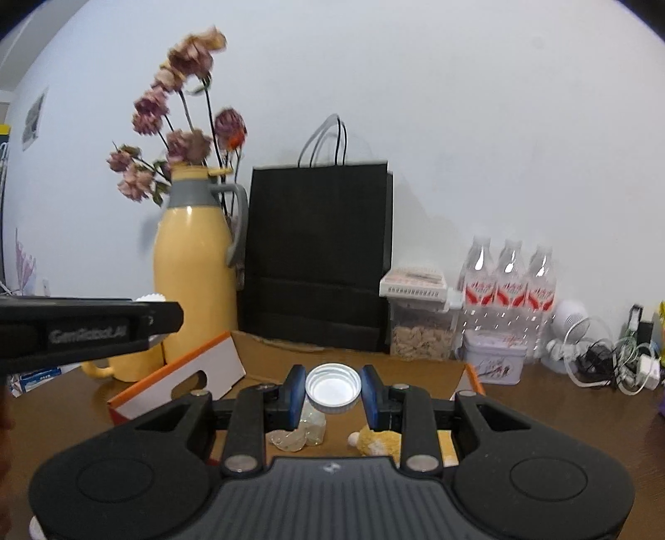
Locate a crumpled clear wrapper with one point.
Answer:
[297, 436]

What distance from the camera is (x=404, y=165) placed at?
1.773 feet

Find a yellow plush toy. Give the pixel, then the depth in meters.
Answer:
(376, 443), 0.256 meters

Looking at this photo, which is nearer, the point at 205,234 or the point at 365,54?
the point at 205,234

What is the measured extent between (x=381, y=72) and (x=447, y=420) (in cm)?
65.3

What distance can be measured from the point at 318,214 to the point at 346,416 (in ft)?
1.046

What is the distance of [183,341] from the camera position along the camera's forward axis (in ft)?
1.421

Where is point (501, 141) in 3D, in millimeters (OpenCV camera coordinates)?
(322, -303, 471)

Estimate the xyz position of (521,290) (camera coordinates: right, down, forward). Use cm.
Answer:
(33.7, -1.6, 47.9)

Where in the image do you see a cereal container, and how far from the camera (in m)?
(420,320), 0.467 m

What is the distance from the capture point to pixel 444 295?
41.6cm

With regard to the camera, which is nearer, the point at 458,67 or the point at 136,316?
the point at 136,316

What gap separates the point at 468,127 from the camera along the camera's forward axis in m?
0.484

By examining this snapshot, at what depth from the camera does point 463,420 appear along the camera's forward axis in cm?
7.9

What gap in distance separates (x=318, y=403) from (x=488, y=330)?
47.4cm

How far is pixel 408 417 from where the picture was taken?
7.9 cm

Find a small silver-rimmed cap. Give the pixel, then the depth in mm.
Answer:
(333, 387), 132 mm

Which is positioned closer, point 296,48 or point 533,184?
point 533,184

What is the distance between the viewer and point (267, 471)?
55 mm

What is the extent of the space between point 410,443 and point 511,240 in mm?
540

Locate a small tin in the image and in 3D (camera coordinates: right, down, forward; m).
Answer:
[495,359], at (0.255, 0.095, 0.432)

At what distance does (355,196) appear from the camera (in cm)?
46.8
